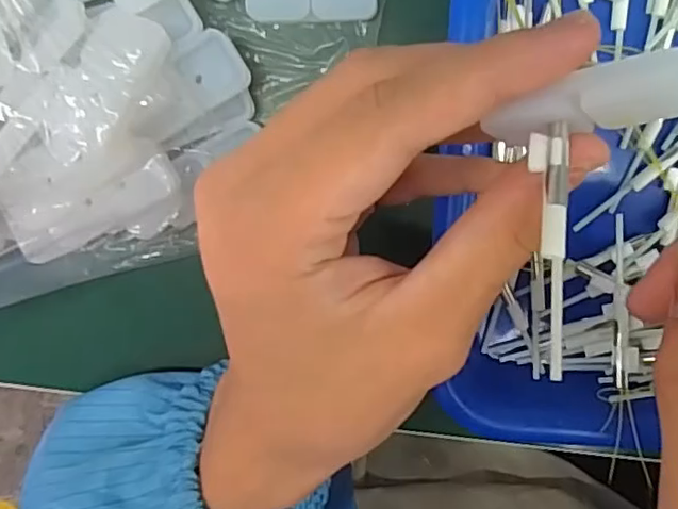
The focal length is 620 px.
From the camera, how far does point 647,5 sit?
20.3 centimetres

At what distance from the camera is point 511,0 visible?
205mm

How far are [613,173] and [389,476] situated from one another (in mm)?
239

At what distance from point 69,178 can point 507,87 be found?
0.155m

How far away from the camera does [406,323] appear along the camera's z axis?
0.486 ft

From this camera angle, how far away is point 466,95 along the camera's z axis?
123 mm

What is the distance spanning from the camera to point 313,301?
0.476 feet

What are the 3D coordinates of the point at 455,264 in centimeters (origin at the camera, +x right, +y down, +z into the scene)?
(2.8, 0.2, 14.5)

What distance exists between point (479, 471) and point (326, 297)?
0.267 meters

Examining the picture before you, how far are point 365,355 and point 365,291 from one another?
15mm

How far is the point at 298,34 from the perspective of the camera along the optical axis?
226 millimetres

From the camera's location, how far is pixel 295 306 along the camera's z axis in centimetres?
14.5

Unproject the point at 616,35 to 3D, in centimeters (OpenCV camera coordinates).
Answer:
(10.0, -7.8, 20.6)

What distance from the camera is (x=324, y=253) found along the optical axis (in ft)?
0.467

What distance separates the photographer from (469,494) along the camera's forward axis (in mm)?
364

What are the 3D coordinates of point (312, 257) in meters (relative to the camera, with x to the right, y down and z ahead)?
(-0.005, 0.000, 0.141)

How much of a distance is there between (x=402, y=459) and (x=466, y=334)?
0.806ft

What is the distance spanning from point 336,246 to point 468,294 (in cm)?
3.3
